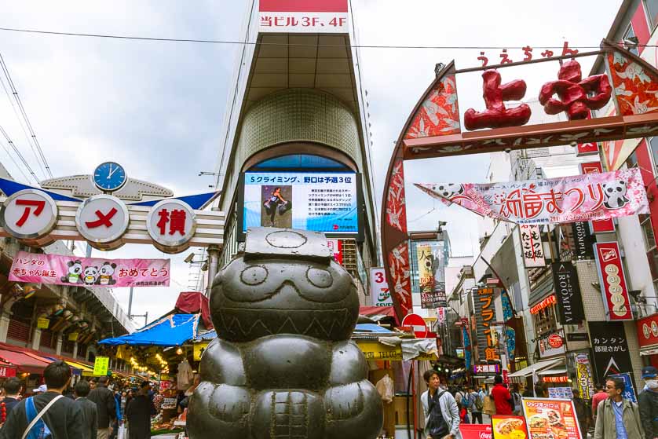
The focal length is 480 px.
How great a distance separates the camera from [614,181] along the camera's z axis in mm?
10203

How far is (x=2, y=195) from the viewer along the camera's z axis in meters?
11.1

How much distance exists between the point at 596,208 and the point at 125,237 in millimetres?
10305

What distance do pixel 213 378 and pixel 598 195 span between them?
30.0 ft

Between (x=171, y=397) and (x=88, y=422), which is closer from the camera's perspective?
(x=88, y=422)

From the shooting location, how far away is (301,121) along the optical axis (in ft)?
69.5

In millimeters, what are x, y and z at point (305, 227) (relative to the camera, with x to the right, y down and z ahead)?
(-936, 317, 19359)

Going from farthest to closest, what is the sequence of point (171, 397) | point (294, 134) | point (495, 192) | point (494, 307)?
point (494, 307), point (294, 134), point (171, 397), point (495, 192)

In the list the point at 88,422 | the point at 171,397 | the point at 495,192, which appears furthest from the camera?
the point at 171,397

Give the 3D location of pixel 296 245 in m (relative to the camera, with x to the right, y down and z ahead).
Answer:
(-0.33, 0.26, 4.83)

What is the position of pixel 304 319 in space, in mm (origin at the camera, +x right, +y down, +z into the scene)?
(-233, 938, 4504)

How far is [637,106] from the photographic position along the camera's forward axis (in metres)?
10.4

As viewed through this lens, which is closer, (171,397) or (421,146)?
(421,146)

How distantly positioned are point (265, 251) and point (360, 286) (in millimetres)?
16695

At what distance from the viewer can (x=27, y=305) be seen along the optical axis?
21.3 metres

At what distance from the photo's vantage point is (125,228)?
10.8m

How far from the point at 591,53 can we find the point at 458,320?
126ft

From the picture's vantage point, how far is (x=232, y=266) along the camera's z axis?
4750 millimetres

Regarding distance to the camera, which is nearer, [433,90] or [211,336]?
[211,336]

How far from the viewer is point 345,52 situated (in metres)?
19.0

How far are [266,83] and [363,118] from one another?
7147 millimetres

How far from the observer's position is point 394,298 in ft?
29.5

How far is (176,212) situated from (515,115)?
8113mm
